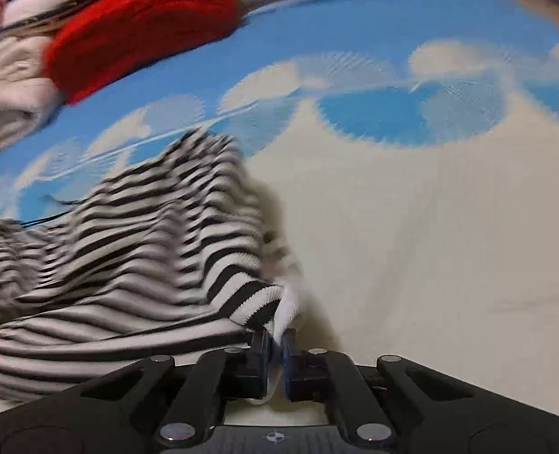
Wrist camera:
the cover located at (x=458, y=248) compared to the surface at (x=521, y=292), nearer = the surface at (x=521, y=292)
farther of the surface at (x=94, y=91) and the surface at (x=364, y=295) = the surface at (x=94, y=91)
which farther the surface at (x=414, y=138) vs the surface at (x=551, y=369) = the surface at (x=414, y=138)
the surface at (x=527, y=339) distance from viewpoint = 18 centimeters
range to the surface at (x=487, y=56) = 45 centimeters
